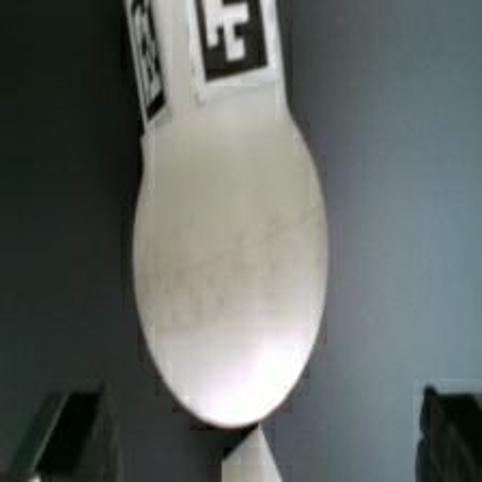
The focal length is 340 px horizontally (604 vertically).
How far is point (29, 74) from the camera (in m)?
0.127
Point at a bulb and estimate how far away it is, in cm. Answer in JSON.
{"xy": [231, 244], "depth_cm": 8.0}
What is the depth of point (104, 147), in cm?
13.2
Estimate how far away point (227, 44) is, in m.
0.088
